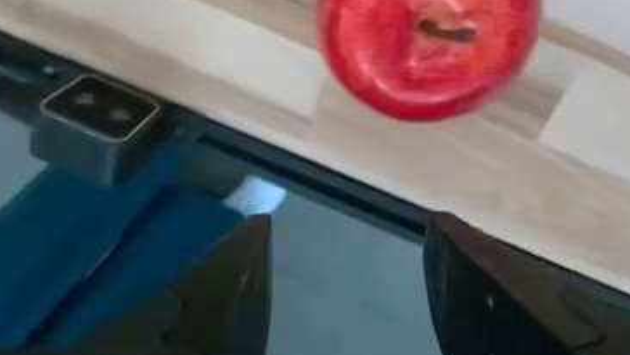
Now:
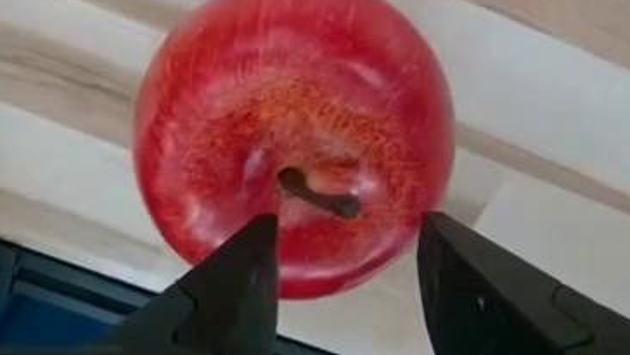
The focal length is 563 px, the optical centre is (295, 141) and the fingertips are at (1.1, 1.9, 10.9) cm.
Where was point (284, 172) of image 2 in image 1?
[423, 22]
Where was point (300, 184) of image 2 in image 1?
[434, 28]
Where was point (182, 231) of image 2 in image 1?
[353, 61]
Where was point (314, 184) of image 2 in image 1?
[443, 27]
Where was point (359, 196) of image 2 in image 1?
[475, 30]
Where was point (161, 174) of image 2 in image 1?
[343, 20]
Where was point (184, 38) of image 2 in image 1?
out of view
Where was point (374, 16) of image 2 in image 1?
out of view
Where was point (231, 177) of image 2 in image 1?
[389, 22]
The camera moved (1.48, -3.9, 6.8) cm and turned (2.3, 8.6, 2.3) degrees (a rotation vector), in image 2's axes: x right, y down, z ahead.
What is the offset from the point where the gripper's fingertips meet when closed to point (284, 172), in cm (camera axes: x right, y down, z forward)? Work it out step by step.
Same point in image 1: (423, 22)
Lens distortion: small
Corrected for the turn = (423, 22) rotated by (-2.3, -8.6, -2.3) degrees = (332, 45)
Disparity in y = 45 - 172 = -127 px
Pixels from centre = 45 - 141 = -96 px
Depth = (focal length × move down - pixels from centre × move ahead) / disparity = (563 × (-3.9) - (-96) × 6.8) / (-127) = (-2195.7 - (-652.8)) / (-127) = -1542.9 / (-127) = 12.1 cm
Right of the camera = (x - centre x) × depth / focal length = (284 - 295) × 12.1 / 563 = -0.2 cm
Down from the camera = (y - centre y) × depth / focal length = (172 - 141) × 12.1 / 563 = 0.7 cm
From the fingertips = (right, down, depth) - fingertips = (-0.2, 0.7, 12.1) - (1.1, 1.9, 10.9) = (-1.3, -1.2, 1.2) cm
Would the fingertips close on that exact spot? no
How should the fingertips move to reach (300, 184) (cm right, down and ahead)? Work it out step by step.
Same point in image 1: (434, 28)
Lens distortion: small
Corrected for the turn = (434, 28) rotated by (-2.3, -8.6, -2.3) degrees = (342, 50)
Disparity in y = 50 - 184 = -134 px
Pixels from centre = 50 - 141 = -91 px
Depth = (focal length × move down - pixels from centre × move ahead) / disparity = (563 × (-3.9) - (-91) × 6.8) / (-134) = (-2195.7 - (-618.8)) / (-134) = -1576.9 / (-134) = 11.8 cm
Right of the camera = (x - centre x) × depth / focal length = (300 - 295) × 11.8 / 563 = 0.1 cm
Down from the camera = (y - centre y) × depth / focal length = (184 - 141) × 11.8 / 563 = 0.9 cm
From the fingertips = (right, down, depth) - fingertips = (0.1, 0.9, 11.8) - (1.1, 1.9, 10.9) = (-1.0, -1.0, 0.9) cm
Would the fingertips close on that exact spot? maybe
